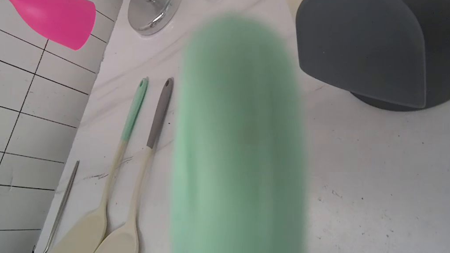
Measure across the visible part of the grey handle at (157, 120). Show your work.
Physical size ≈ 11.6 cm
Opposite edges: (150, 147), (170, 78)
Apparent size = √((170 − 150)² + (147 − 78)²) = 72 px
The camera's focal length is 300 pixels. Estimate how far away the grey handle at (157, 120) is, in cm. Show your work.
Depth = focal length × physical size ÷ apparent size = 300 × 11.6 ÷ 72 = 48.3 cm
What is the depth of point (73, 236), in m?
0.502
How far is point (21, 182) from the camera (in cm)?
64.7
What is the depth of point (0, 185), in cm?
61.7
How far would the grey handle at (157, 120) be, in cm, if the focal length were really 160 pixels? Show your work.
Depth = focal length × physical size ÷ apparent size = 160 × 11.6 ÷ 72 = 25.8 cm
